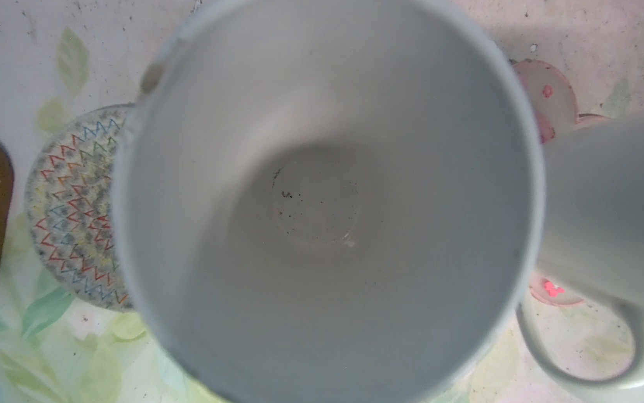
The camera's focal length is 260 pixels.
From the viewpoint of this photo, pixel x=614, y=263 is 9.1 cm away.
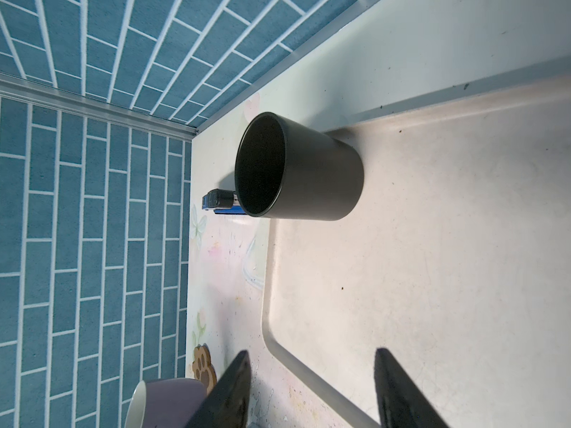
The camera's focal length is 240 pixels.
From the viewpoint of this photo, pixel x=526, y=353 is 13.1 cm away.
